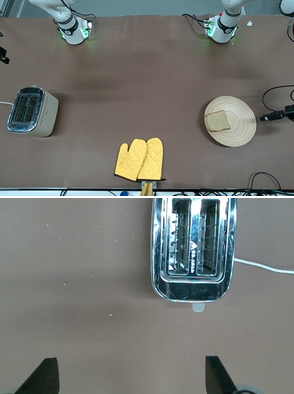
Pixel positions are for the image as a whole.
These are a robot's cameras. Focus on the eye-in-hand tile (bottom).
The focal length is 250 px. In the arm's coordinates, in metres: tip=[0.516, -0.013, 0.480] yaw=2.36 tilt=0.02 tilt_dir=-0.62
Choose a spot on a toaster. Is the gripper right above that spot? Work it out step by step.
Toaster: pixel (193, 243)
Going straight down, the gripper lands at: (146, 271)
Offset right in the image: about 0.091 m
Offset up in the image: about 0.072 m
Image right, in the arm's axes = (cos(yaw), sin(yaw)) = (cos(2.36), sin(2.36)) = (-0.710, 0.704)
Image up, in the arm's axes = (-sin(yaw), cos(yaw)) = (-0.704, -0.710)
Move = offset right * image right + offset up * image up = 0.091 * (-0.710, 0.704) + 0.072 * (-0.704, -0.710) = (-0.115, 0.013) m
Goal = tip + move = (0.516, -0.013) + (-0.115, 0.013) = (0.401, 0.000) m
Length of the move = sqrt((-0.115)^2 + 0.013^2) = 0.116 m
Lined up (within 0.02 m)? 0.116 >= 0.02, so no
